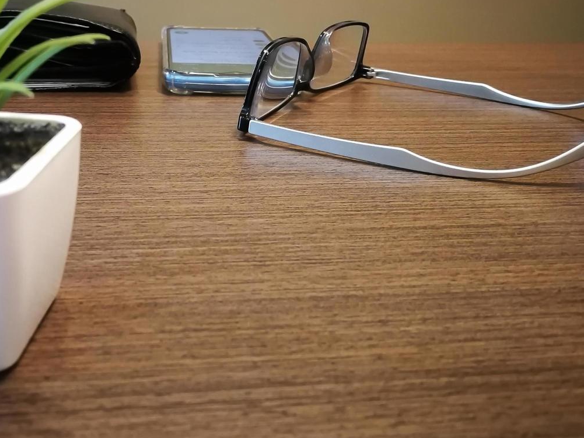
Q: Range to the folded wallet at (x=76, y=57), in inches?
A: 22.9 in
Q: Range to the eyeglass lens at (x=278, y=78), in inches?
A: 22.9 in
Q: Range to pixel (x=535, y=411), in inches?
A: 13.5 in
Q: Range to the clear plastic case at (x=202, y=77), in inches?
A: 23.4 in
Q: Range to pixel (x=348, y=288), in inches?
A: 15.3 in
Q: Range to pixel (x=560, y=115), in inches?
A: 23.3 in
